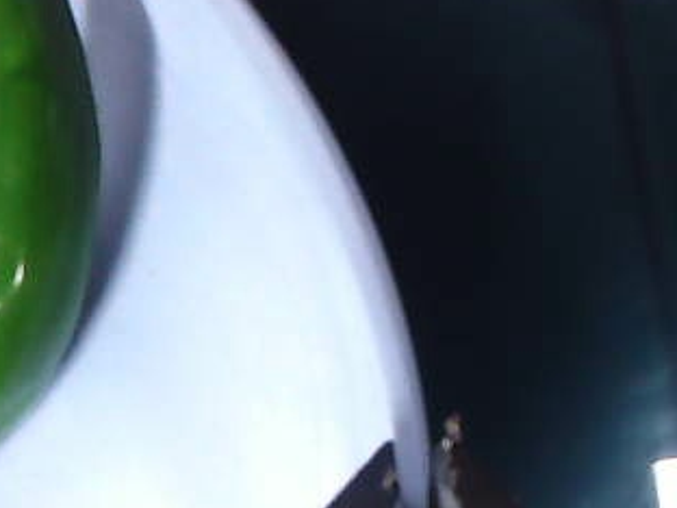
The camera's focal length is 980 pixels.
Measured from the camera, the farther of the surface at 64,107 and the surface at 450,296 is the surface at 450,296.
The distance from the surface at 450,296 to the surface at 469,20 is 50 millimetres.
The surface at 530,385 has a depth from the camera of 174 millimetres.
Seen from the camera, the surface at 469,20 lies at a depth of 171 millimetres.
